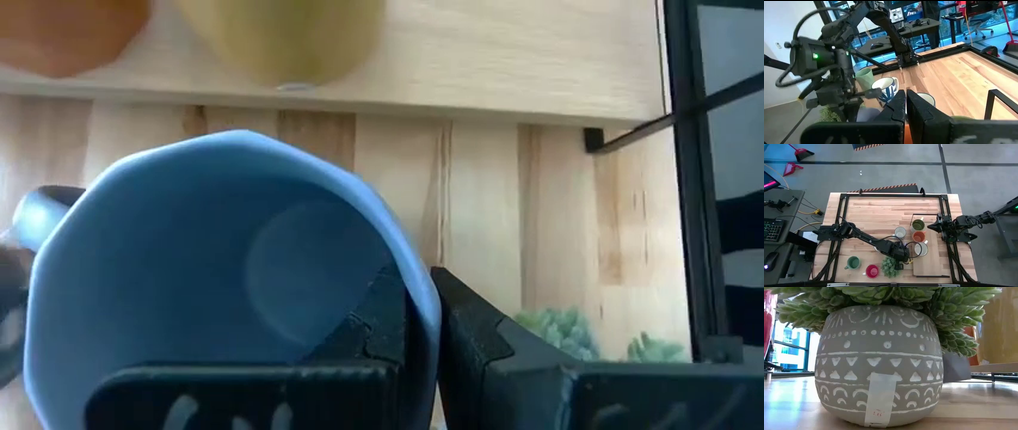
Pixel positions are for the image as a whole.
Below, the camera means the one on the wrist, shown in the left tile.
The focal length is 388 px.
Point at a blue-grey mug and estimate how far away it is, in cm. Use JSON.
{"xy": [228, 275], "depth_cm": 13.0}
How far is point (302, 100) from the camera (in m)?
0.16
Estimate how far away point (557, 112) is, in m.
0.16
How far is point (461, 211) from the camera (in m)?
0.20
